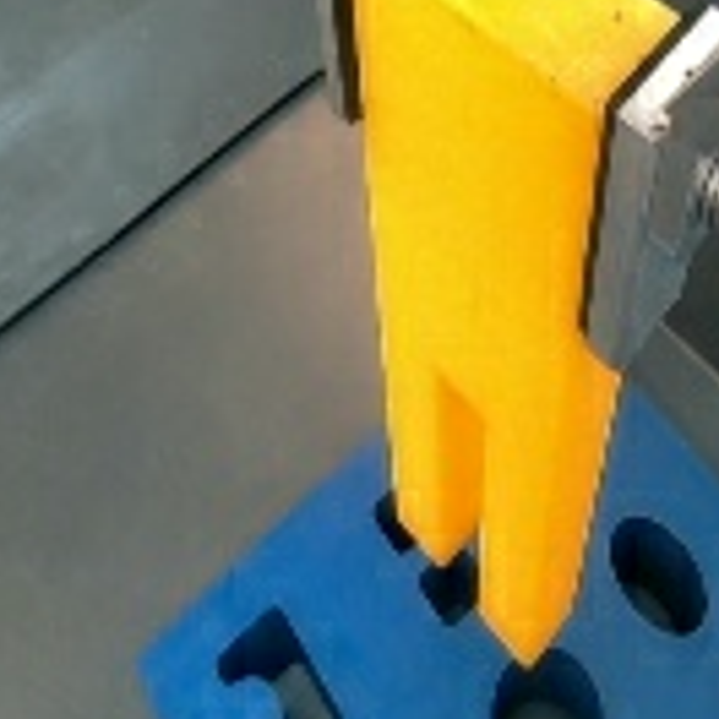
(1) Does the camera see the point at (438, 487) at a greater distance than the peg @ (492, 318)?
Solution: Yes.
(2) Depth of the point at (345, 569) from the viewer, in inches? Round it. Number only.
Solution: 14
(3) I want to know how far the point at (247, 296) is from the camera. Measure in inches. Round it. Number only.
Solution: 20
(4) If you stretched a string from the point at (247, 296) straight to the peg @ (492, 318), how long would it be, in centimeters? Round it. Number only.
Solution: 36
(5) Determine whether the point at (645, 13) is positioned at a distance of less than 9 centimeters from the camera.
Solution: No.
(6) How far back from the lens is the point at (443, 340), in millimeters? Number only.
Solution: 166
